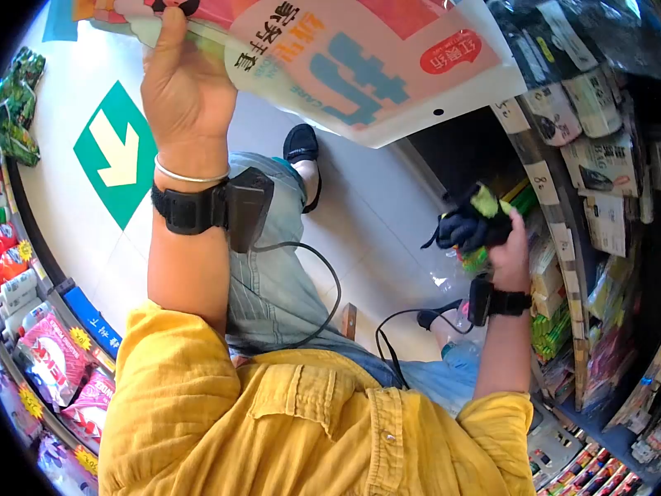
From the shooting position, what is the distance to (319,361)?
0.289 metres

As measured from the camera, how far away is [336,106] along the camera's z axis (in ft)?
0.565

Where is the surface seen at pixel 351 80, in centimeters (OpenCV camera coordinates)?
(1.2, -11.5, 14.7)

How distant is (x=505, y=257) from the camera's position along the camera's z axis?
320 millimetres

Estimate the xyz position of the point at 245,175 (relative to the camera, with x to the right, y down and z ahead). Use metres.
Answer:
(-0.065, -0.054, 0.178)

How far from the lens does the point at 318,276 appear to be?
27.27 inches

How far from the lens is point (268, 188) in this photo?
0.180m

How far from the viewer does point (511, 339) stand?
274 mm

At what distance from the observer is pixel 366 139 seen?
226mm

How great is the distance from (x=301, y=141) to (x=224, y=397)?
1.818 ft

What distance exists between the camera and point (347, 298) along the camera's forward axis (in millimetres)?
741

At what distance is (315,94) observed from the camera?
161 millimetres

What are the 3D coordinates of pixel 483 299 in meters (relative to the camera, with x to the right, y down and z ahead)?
(0.222, 0.078, 0.316)
